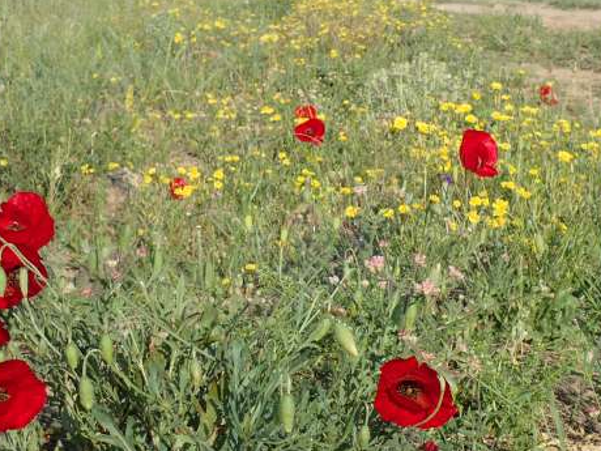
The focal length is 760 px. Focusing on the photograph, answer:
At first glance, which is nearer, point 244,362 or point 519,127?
point 244,362

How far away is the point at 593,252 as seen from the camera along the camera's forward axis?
8.93 ft

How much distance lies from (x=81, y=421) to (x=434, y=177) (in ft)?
7.43

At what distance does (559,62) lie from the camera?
782 cm

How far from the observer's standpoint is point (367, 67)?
5.92 metres

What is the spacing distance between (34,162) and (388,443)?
285 centimetres

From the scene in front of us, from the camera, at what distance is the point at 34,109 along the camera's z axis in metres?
4.11

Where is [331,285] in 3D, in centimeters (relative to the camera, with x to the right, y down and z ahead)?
(10, 20, 248)

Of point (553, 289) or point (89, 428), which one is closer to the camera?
point (89, 428)

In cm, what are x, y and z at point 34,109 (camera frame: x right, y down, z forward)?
(-140, -61, 411)

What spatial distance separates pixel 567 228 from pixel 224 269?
130cm

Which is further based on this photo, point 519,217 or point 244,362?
point 519,217

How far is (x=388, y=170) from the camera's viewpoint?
148 inches

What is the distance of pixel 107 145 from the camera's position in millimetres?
4179

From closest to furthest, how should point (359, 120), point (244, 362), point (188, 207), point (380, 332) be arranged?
point (244, 362), point (380, 332), point (188, 207), point (359, 120)

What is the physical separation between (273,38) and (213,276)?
15.1ft

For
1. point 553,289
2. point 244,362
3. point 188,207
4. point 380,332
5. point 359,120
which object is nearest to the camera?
point 244,362

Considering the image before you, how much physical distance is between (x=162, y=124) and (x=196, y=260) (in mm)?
1953

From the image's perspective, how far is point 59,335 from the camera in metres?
1.74

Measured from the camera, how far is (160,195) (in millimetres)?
3563

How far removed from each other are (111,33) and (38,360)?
483 cm

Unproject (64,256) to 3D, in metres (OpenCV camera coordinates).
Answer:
(-0.97, 0.13, 3.18)

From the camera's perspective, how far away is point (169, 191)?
11.7 ft
